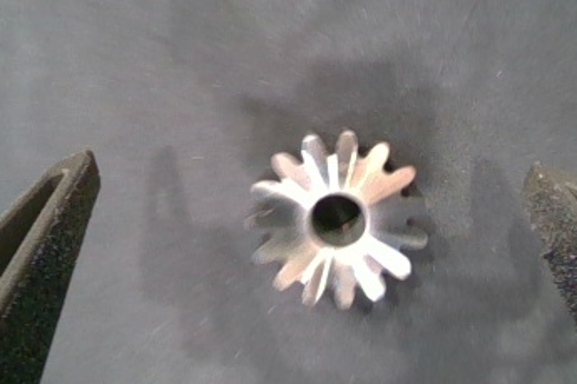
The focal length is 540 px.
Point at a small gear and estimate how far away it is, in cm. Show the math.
Location: (335, 211)
Endpoints: (323, 144), (347, 306)
Apparent size = sqrt((347 - 323)^2 + (306 - 144)^2) = 164 px
Physical size ≈ 5.5 cm
Distance from the camera = focal length * physical size / apparent size = 540 * 5.5 / 164 = 18.1 cm
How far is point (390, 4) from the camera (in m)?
0.175
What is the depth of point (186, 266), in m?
0.195
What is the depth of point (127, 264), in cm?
19.7
